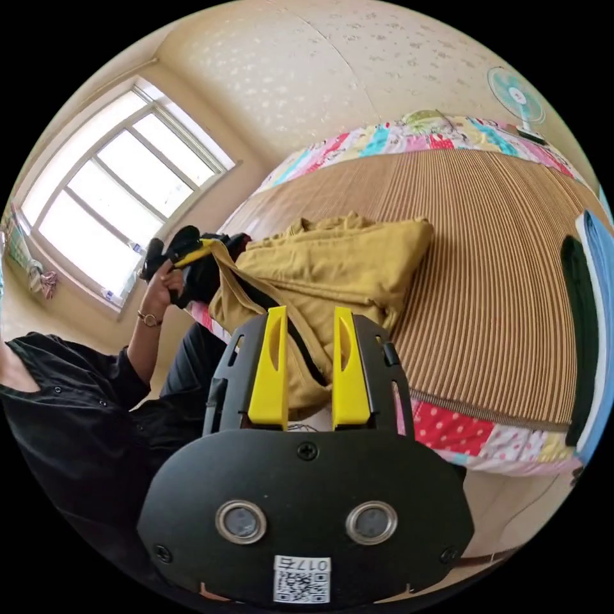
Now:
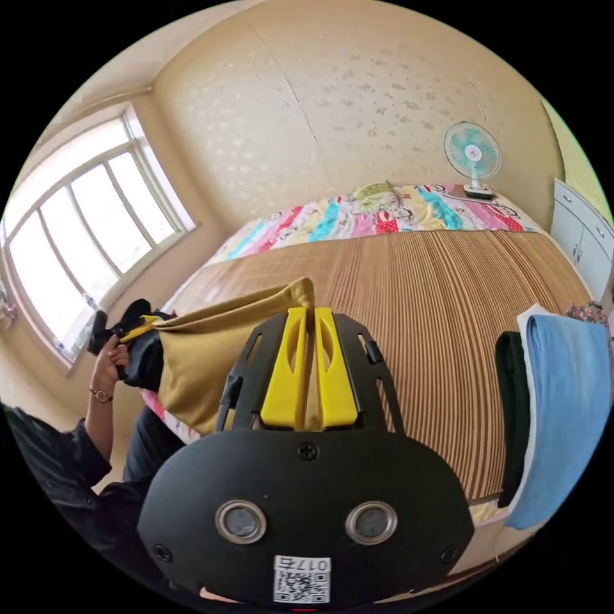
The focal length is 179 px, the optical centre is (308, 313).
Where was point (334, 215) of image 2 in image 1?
[384, 137]
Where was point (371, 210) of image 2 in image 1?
[423, 132]
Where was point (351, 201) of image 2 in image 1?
[400, 125]
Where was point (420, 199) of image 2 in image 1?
[473, 128]
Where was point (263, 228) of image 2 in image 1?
[308, 156]
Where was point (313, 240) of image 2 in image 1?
[364, 155]
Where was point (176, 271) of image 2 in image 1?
[221, 209]
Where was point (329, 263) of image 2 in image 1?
[384, 172]
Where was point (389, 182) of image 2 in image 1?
[439, 111]
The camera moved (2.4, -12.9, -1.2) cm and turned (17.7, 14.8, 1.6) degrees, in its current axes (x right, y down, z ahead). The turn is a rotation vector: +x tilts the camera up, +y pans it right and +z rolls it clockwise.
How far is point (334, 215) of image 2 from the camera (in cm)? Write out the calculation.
Same point in image 1: (384, 137)
Lens distortion: too large to triangulate
Depth by eye ≈ 104.4 cm
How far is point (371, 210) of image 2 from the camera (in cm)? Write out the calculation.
Same point in image 1: (423, 132)
Lens distortion: too large to triangulate
Depth by eye ≈ 92.5 cm
